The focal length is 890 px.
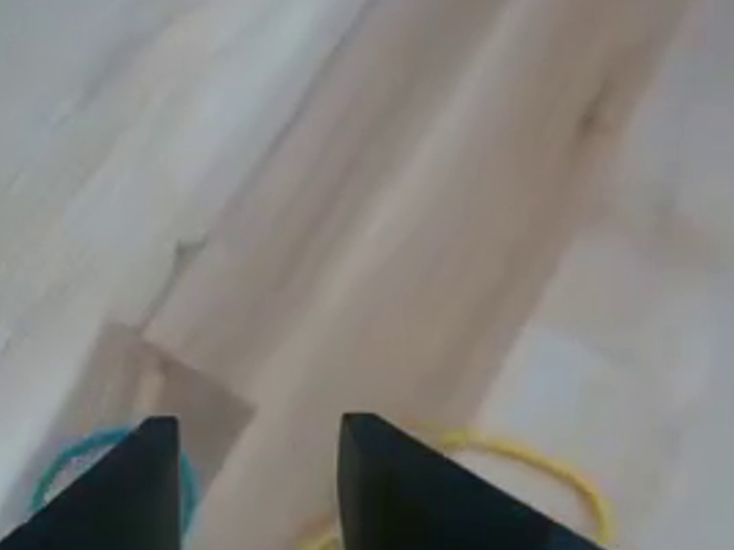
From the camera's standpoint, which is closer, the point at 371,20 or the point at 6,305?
the point at 6,305

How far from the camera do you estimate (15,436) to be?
0.596 feet

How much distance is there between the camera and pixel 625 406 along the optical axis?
0.739ft

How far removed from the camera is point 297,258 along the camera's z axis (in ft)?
0.714

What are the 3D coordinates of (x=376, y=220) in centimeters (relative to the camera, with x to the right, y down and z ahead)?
(0.1, -1.4, 22.8)

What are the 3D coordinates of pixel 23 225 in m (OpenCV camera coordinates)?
(-0.082, -0.012, 0.201)

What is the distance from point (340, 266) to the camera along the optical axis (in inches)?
8.65

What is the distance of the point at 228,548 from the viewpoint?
186 mm

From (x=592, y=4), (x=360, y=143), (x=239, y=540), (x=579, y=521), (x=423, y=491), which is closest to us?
(x=423, y=491)

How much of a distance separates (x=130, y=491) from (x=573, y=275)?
174 mm

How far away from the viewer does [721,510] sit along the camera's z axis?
221 mm

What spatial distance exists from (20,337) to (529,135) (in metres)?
0.144

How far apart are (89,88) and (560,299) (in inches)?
5.11

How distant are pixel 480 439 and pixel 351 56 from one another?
0.353 ft

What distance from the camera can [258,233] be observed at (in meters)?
0.217

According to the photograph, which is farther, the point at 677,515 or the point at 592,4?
the point at 592,4

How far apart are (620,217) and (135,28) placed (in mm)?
136

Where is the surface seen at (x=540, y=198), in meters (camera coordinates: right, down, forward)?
(0.043, -0.020, 0.244)

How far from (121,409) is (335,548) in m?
0.055

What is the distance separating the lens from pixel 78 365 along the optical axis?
0.629ft

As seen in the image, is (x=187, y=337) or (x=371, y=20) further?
(x=371, y=20)

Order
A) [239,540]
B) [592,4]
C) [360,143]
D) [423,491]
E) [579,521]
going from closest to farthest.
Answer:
[423,491], [239,540], [579,521], [360,143], [592,4]

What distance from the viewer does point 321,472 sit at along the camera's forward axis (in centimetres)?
19.8
